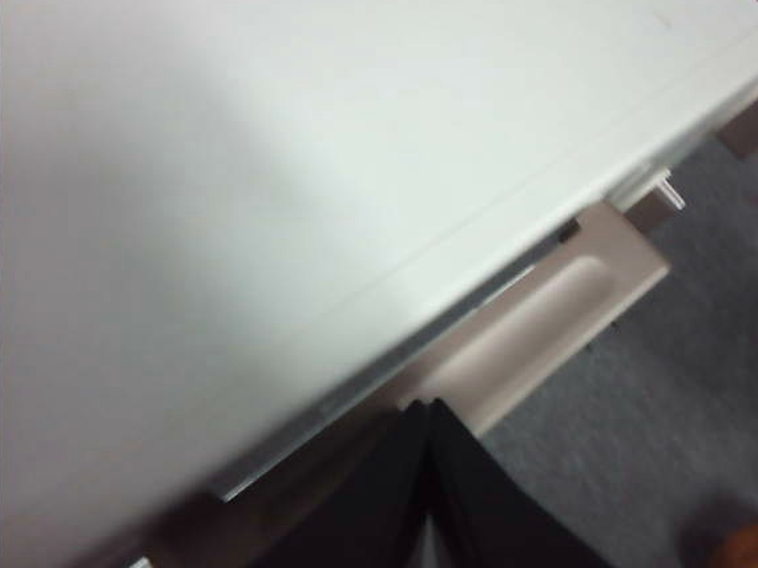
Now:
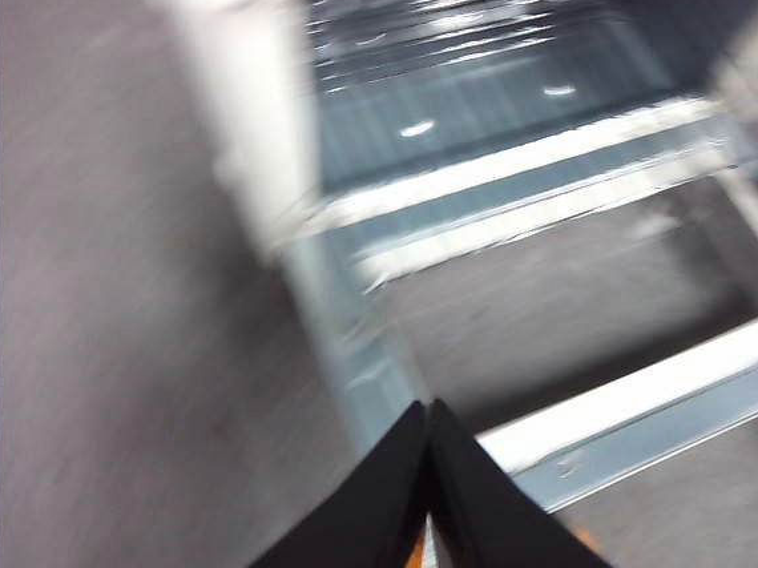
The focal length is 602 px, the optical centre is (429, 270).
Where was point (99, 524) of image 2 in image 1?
out of view
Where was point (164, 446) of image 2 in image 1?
out of view
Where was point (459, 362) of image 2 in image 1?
out of view
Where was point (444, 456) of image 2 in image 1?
on the gripper
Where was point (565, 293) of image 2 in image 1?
hidden
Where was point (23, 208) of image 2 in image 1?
out of view
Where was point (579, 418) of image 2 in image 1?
out of view
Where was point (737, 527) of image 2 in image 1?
out of view
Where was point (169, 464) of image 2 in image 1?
out of view
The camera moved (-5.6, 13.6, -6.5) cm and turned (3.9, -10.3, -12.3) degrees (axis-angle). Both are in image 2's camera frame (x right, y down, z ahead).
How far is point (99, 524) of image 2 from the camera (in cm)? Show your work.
Match in image 1: out of view, so can't triangulate
Estimated depth ~ 27.7 cm
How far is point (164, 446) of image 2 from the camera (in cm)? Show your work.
Match in image 1: out of view, so can't triangulate
Estimated depth ~ 29.5 cm
